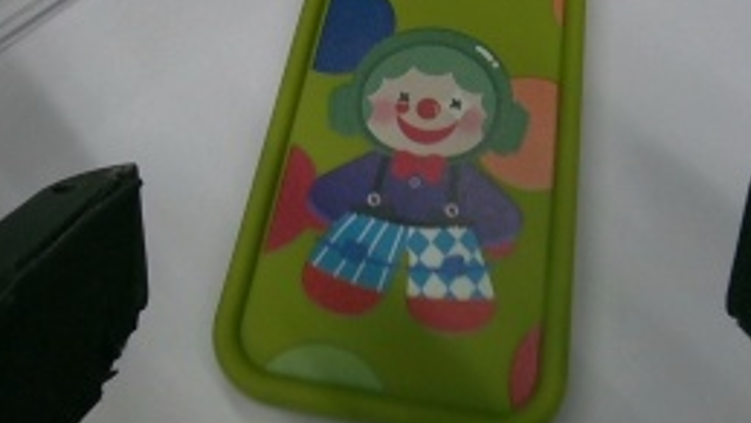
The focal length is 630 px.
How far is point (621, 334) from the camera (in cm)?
14.0
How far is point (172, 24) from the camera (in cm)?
18.7
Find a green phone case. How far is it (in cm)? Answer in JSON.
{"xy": [392, 317], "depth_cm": 13.5}
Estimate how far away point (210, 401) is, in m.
0.14
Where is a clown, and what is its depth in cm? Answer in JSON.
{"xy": [410, 201], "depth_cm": 14.6}
